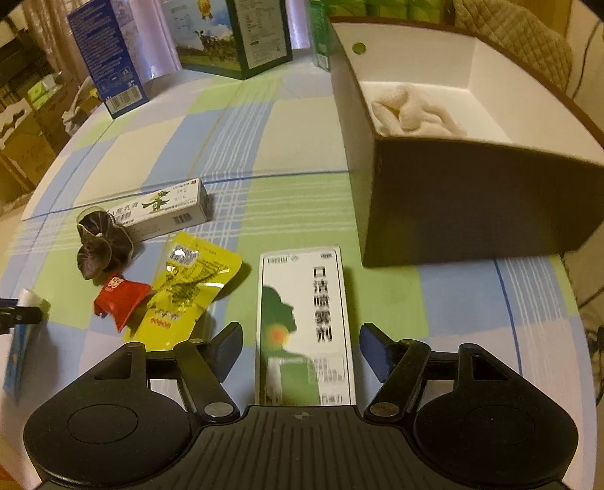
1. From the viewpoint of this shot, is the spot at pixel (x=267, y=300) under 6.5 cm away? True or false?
False.
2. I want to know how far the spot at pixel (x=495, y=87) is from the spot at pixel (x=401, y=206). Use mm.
350
